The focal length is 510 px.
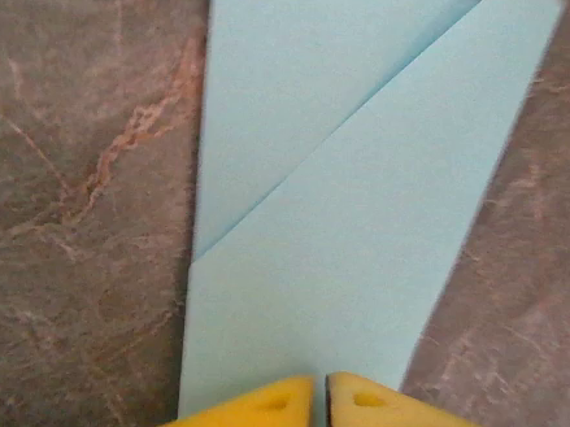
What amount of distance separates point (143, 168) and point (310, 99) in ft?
0.106

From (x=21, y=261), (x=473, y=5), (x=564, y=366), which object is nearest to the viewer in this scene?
(x=21, y=261)

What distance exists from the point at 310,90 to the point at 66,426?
2.78 inches

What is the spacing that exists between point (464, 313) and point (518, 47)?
0.066m

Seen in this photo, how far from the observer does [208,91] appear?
0.299 ft

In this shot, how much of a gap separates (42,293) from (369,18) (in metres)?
0.076

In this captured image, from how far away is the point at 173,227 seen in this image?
0.295ft

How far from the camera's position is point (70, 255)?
0.083 metres

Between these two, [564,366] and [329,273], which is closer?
[329,273]

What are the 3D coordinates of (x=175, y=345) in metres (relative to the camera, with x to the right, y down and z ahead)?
(-0.019, 0.023, 0.091)

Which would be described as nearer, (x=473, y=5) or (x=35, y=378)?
(x=35, y=378)

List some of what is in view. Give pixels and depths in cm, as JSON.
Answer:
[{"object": "folded paper", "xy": [347, 223], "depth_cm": 9.5}]

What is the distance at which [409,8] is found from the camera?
0.338 ft

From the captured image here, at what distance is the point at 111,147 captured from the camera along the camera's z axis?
85 mm

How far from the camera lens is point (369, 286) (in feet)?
0.326

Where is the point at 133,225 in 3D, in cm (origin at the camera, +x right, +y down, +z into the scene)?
(-2.5, 0.2, 8.7)

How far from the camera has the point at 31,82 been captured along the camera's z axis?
0.080 m

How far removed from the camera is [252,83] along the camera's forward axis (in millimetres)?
93
